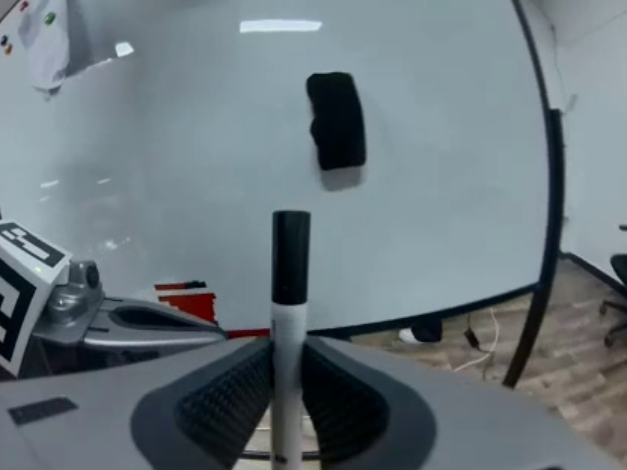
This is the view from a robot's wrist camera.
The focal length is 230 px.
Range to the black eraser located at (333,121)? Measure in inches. 9.6 inches.
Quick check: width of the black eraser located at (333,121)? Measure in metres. 0.061 metres.
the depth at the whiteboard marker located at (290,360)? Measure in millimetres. 101 millimetres.
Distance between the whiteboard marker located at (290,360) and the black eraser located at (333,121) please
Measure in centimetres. 24.0 centimetres.
